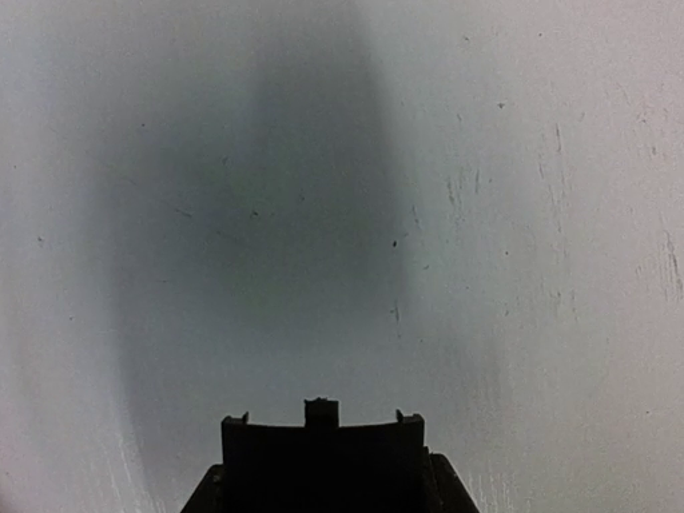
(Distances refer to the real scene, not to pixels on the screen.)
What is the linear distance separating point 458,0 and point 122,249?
13.3 centimetres

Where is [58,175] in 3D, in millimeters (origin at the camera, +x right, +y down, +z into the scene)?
(-89, -25, 124)

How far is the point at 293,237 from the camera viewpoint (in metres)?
0.128

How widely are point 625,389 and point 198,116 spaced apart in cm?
16.3

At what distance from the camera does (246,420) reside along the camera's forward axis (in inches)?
4.89

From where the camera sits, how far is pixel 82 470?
12.1cm

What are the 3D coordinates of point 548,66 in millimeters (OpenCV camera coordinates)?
(69, -63, 134)

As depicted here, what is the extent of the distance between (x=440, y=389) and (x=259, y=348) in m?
0.053

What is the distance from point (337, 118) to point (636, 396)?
0.445ft

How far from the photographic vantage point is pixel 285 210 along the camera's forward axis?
5.03 inches

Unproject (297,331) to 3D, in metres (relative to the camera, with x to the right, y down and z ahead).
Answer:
(-0.012, 0.021, 0.127)

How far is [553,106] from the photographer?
0.438 ft

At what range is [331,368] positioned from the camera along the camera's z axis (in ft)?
0.416

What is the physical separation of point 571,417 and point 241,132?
0.135 meters

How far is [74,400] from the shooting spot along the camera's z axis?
12.2 centimetres

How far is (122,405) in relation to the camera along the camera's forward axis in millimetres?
123

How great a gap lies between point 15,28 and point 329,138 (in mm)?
127

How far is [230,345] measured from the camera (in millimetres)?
125
